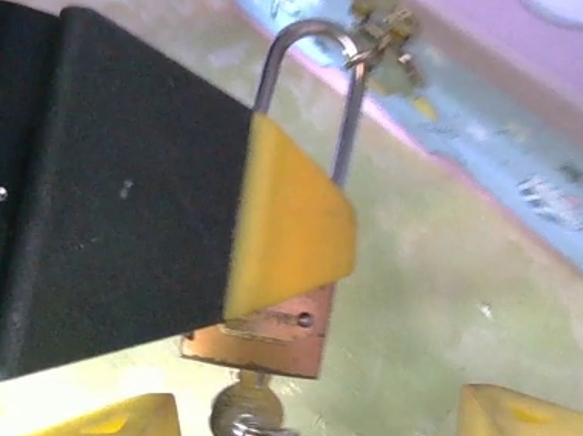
(1) Estimate depth: the point at x=574, y=203. Report lengths in m.
Solution: 0.129 m.
(2) What is the Euclidean distance between the padlock at x=265, y=344 and the point at x=468, y=257, in m?
Solution: 0.068 m.
(3) Which one is more in the foreground, the point at x=266, y=390 or the point at x=83, y=422?
Solution: The point at x=83, y=422.
(4) Give me the direct distance from the point at x=83, y=422 to the key at x=245, y=416. Report lengths in m.
Solution: 0.055 m.
(5) If I'm looking through this camera, how far away is the padlock at x=265, y=344, in m?
Solution: 0.124 m.
(6) Does the gap between the lens and the key at x=245, y=416 exceed 0.3 m?
Solution: No.
(7) how far apart the point at x=379, y=393 and the point at x=266, y=390
Report lengths in m.
Solution: 0.037 m.
(8) For the log: distance between the point at x=574, y=203 and the point at x=173, y=424, in m?
Solution: 0.094 m.
